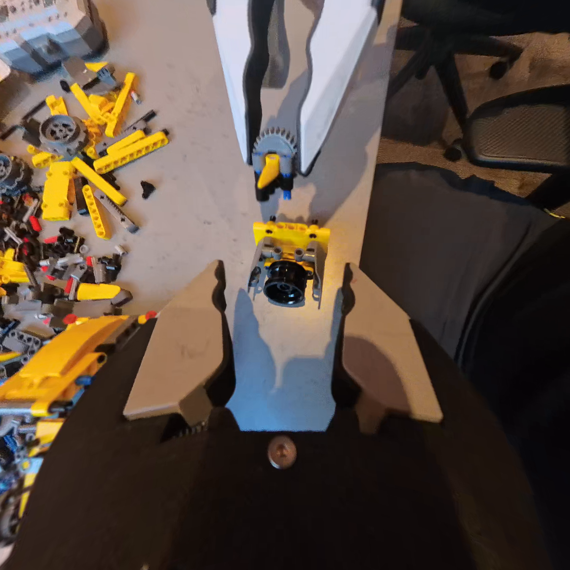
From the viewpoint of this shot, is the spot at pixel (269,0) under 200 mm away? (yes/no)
yes
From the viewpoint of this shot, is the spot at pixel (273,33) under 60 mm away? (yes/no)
no
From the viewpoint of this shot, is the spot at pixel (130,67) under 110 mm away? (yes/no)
no
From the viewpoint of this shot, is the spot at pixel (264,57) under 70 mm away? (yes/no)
no
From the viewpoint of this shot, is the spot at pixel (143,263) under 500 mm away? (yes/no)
yes
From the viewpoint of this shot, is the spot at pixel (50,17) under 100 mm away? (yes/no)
no
